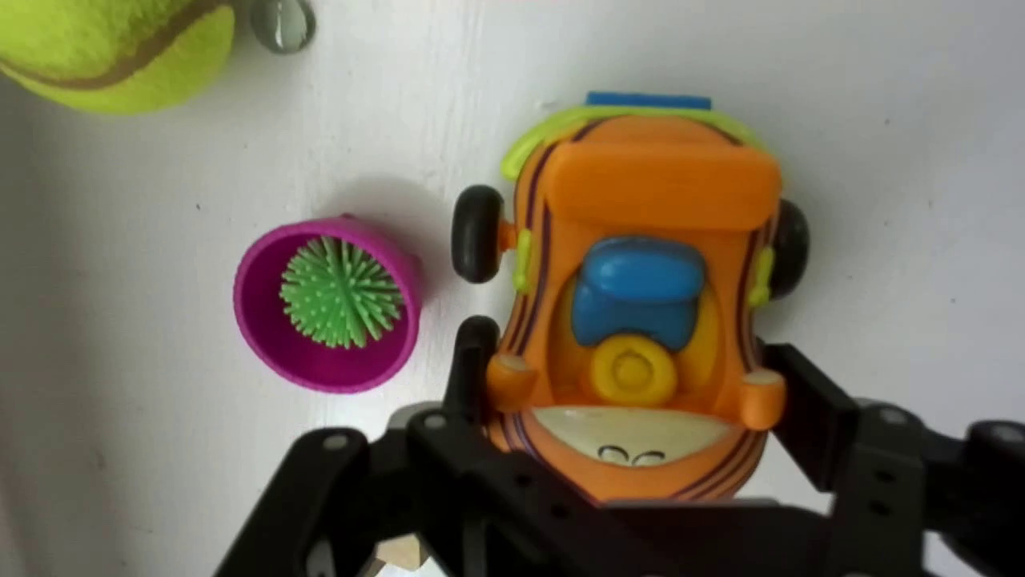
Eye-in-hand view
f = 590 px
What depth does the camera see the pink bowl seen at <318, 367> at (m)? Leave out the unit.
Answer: 0.197
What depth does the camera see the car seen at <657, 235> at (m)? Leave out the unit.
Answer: 0.129
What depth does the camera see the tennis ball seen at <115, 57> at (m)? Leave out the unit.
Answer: 0.140
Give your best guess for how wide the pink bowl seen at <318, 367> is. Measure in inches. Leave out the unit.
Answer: 2.3
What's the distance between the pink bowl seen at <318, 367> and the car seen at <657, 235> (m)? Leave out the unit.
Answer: 0.124
